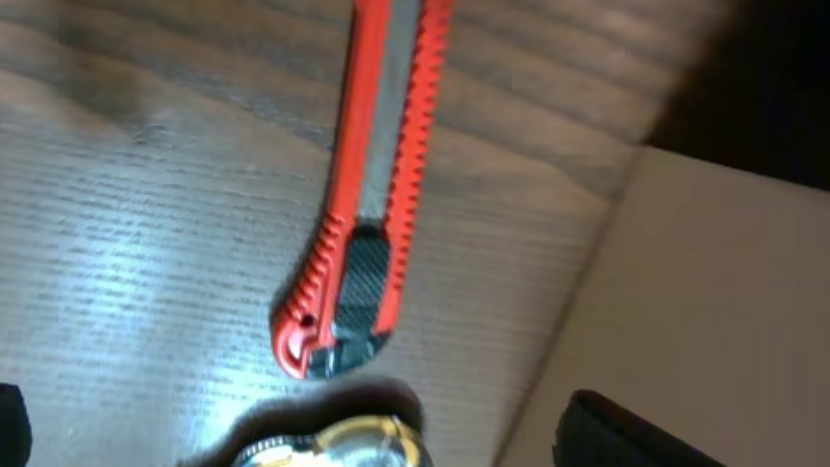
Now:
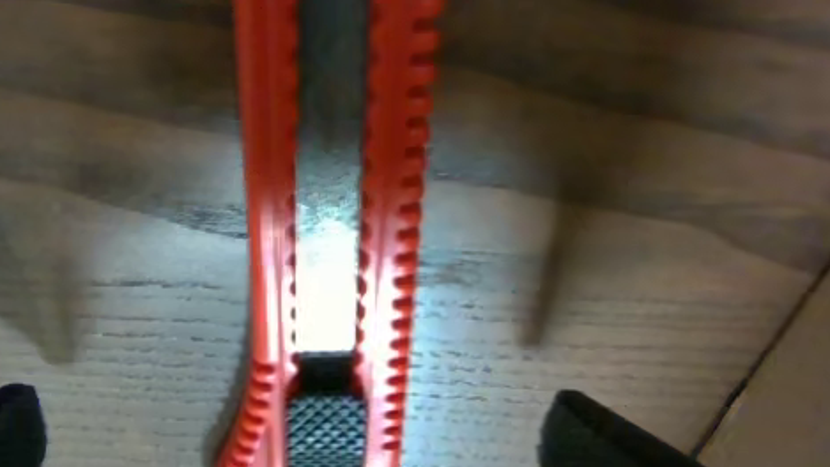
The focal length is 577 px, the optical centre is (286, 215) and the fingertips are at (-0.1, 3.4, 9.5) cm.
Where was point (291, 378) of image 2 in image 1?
[350, 231]
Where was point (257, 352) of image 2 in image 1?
[330, 213]
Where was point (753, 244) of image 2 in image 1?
[583, 182]
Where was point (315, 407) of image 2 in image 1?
[365, 245]
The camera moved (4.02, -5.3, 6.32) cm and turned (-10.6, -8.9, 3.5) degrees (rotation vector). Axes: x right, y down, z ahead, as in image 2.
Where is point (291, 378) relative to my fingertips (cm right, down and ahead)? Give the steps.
Match in image 1: (350, 231)
Lens distortion: small
Without the rotation = (350, 231) rotated by (10.6, 8.9, -3.5) degrees = (442, 115)
Shift in y = 115 - 378 = -263 px
Pixels from centre = 115 - 215 = -100 px
Depth = (focal length · move down - pixels from centre · move ahead) / shift = (577 · (-5.3) - (-100) · 6.32) / (-263) = (-3058.1 - (-632)) / (-263) = -2426.1 / (-263) = 9.2 cm
Right of the camera = (x - centre x) · depth / focal length = (291 - 286) · 9.2 / 577 = 0.1 cm
Down from the camera = (y - centre y) · depth / focal length = (378 - 215) · 9.2 / 577 = 2.6 cm
From the fingertips = (right, down, depth) - fingertips = (0.1, 2.6, 9.2) - (-0.1, 3.4, 9.5) = (0.2, -0.8, -0.3) cm
Between the fingers? yes
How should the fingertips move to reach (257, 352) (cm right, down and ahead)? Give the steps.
Match in image 1: (330, 213)
Lens distortion: small
Without the rotation = (330, 213) rotated by (10.6, 8.9, -3.5) degrees = (420, 98)
Shift in y = 98 - 352 = -254 px
Pixels from centre = 98 - 215 = -117 px
Depth = (focal length · move down - pixels from centre · move ahead) / shift = (577 · (-5.3) - (-117) · 6.32) / (-254) = (-3058.1 - (-739.44)) / (-254) = -2318.66 / (-254) = 9.1 cm
Right of the camera = (x - centre x) · depth / focal length = (257 - 286) · 9.1 / 577 = -0.5 cm
Down from the camera = (y - centre y) · depth / focal length = (352 - 215) · 9.1 / 577 = 2.2 cm
From the fingertips = (right, down, depth) - fingertips = (-0.5, 2.2, 9.1) - (-0.1, 3.4, 9.5) = (-0.4, -1.2, -0.4) cm
Between the fingers? maybe
